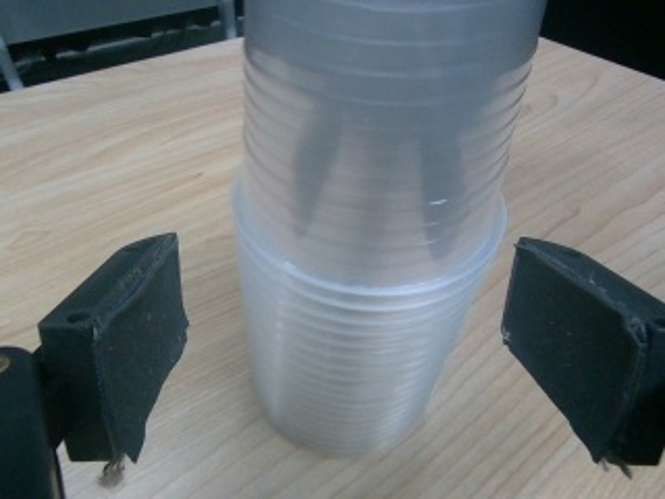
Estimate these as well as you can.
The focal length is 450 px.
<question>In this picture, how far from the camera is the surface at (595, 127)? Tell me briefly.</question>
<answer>It's about 34 cm away.</answer>
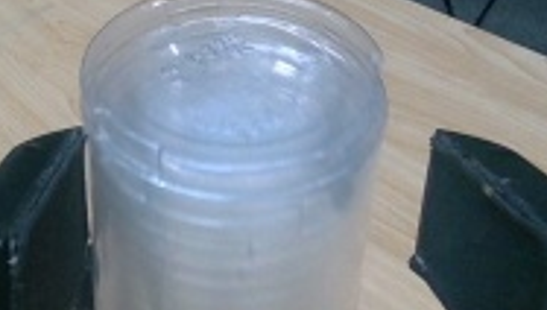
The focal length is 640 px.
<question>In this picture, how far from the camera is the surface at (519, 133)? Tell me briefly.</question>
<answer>It's about 39 cm away.</answer>
